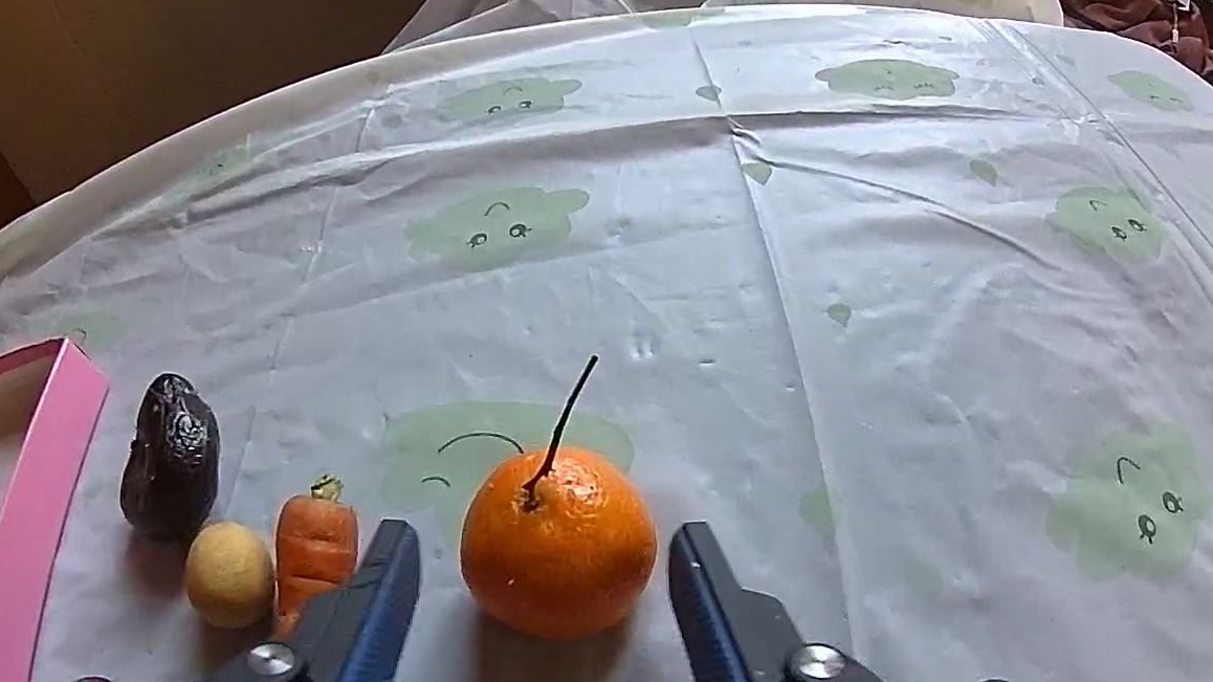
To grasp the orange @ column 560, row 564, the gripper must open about 0.04 m.
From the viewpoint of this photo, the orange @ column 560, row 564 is 0.12 m away.
